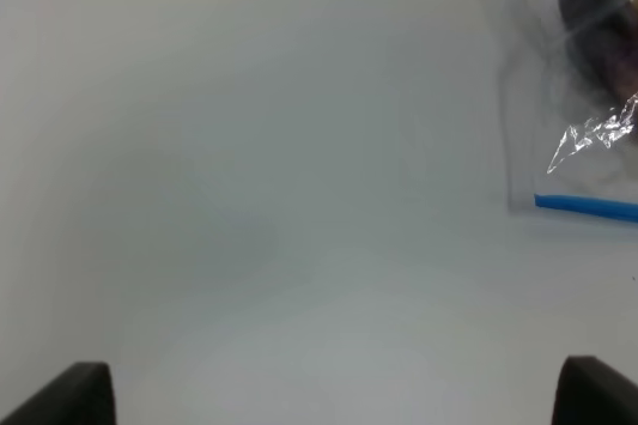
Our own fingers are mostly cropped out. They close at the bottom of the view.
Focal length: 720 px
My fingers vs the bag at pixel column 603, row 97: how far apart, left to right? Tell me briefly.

Approximately 19.6 centimetres to the right.

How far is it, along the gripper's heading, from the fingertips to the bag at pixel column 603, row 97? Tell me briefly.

Roughly 39.7 centimetres.

